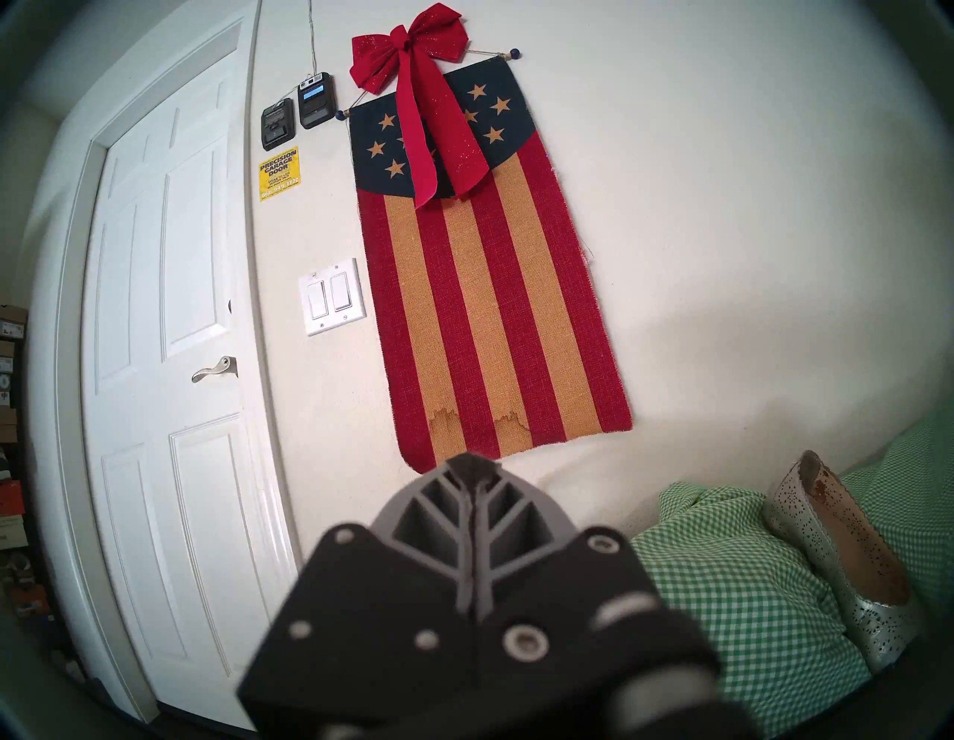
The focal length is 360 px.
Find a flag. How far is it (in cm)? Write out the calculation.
Position in the image: (501, 366)
Edges: (370, 285), (577, 239)
Apparent size = sqrt((577 - 370)^2 + (285 - 239)^2) = 212 px
Actual size: about 34.3 cm
Depth = focal length * actual size / apparent size = 360 * 34.3 / 212 = 58.2 cm
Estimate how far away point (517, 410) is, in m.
0.538
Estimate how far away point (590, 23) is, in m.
0.606
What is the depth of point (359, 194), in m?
0.633
